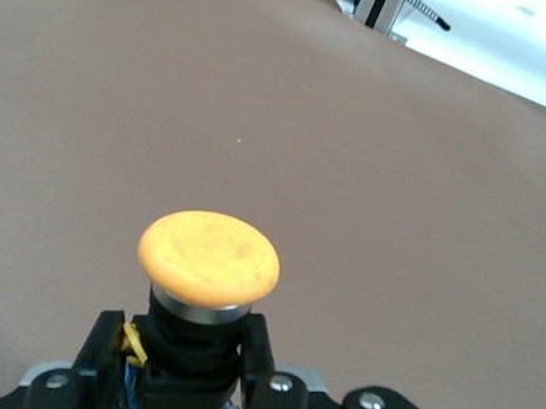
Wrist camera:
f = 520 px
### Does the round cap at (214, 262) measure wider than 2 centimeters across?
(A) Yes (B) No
(A) Yes

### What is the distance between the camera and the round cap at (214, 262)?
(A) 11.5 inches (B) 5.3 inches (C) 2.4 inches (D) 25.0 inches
(B) 5.3 inches

